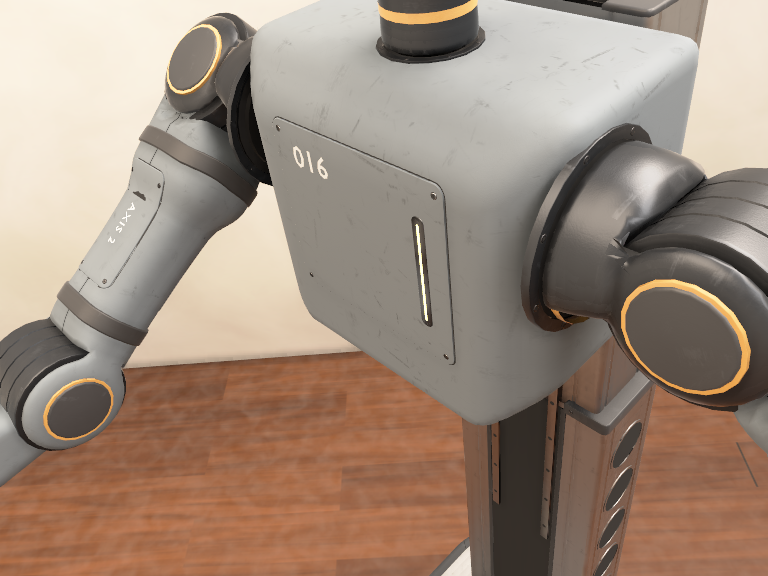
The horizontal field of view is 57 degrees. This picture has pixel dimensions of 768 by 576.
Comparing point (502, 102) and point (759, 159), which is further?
point (759, 159)

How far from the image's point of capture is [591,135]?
0.353 meters

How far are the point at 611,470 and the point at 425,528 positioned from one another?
0.979 m

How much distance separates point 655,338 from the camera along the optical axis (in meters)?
0.334

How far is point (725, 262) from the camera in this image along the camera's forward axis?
0.302m

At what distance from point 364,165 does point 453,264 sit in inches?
3.19

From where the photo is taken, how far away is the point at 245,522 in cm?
173.9

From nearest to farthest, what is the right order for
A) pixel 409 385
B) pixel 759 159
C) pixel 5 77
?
pixel 5 77
pixel 759 159
pixel 409 385

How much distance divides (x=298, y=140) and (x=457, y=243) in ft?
0.454

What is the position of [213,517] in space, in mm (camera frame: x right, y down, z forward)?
(-429, 577, 1760)

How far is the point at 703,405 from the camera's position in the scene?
0.352m

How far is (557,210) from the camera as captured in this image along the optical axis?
1.165 ft

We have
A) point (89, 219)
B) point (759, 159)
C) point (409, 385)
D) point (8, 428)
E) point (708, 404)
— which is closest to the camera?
point (708, 404)

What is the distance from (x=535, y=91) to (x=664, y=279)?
12.3 centimetres

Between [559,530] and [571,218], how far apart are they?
64.1 centimetres

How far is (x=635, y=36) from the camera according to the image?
1.351ft

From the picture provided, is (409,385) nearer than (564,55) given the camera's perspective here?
No

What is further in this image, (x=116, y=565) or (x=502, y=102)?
(x=116, y=565)

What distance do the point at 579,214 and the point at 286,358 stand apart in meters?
1.875

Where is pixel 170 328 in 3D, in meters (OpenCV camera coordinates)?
(-0.639, 0.121, 2.096)

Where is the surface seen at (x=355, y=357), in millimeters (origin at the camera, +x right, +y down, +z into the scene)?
(-87, 212, 2134)

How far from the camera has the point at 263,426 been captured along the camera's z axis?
196.7cm

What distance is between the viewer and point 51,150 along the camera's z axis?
1711mm
